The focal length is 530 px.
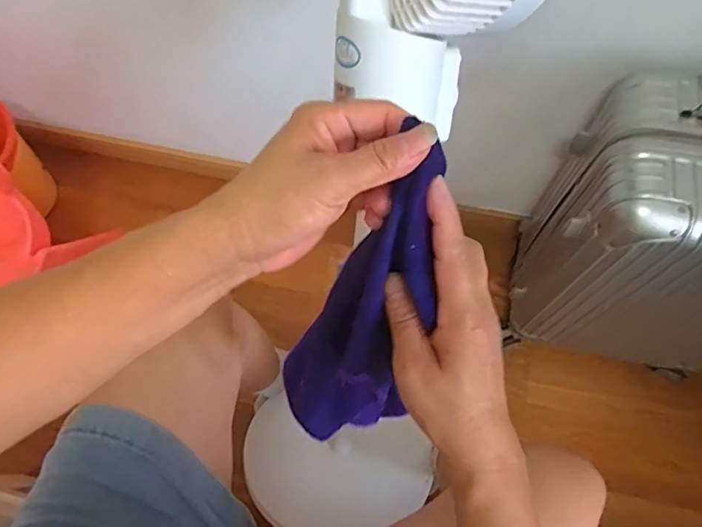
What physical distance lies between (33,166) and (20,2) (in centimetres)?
34.4

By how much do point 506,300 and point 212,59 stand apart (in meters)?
0.766

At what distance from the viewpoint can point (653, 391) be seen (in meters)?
1.008

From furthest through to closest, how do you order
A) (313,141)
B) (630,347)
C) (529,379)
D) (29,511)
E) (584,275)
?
(529,379) > (630,347) > (584,275) > (29,511) > (313,141)

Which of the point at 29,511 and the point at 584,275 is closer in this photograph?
the point at 29,511

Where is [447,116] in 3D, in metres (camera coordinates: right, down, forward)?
(0.092, -0.140, 0.502)

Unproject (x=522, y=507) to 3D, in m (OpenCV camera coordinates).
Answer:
(0.095, 0.135, 0.291)

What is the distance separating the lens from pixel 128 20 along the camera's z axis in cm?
98.1

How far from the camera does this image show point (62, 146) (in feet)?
3.714

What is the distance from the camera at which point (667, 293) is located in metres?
0.681

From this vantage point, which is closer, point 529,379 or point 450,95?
point 450,95

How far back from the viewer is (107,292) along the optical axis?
27.3cm

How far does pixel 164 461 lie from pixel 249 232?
33.1 cm

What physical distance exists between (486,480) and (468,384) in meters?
0.053

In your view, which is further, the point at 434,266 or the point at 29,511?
the point at 29,511

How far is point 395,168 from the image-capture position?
0.271 meters

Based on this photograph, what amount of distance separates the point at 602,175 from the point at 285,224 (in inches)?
19.75

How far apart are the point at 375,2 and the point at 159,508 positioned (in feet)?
1.558

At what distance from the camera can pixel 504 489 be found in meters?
0.287

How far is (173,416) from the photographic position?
0.557m

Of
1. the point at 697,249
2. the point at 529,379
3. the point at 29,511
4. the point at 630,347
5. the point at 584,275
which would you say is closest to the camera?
the point at 29,511

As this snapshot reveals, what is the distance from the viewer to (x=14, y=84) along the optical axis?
1053mm

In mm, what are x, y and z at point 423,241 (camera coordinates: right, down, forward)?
(39, -12, 285)
